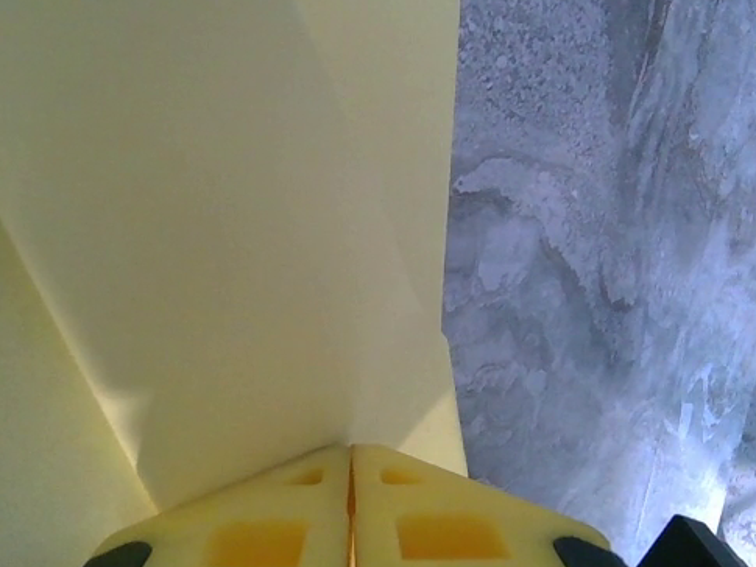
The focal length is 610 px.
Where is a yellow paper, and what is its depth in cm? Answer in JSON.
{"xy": [103, 30], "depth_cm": 5.5}
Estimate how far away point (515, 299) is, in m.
0.132
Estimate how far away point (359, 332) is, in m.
0.089
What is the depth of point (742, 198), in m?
0.289
